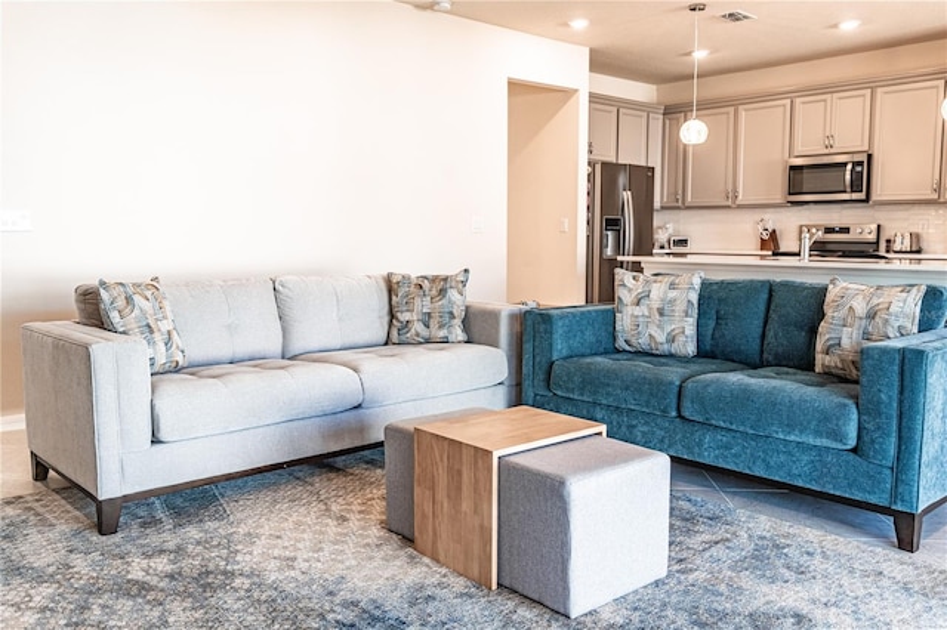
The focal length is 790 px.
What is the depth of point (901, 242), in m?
6.69
